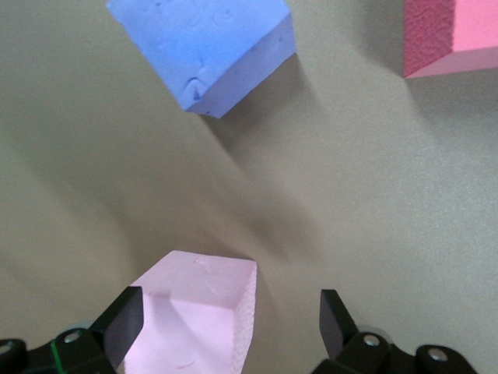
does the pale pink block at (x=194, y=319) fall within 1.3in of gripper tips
yes
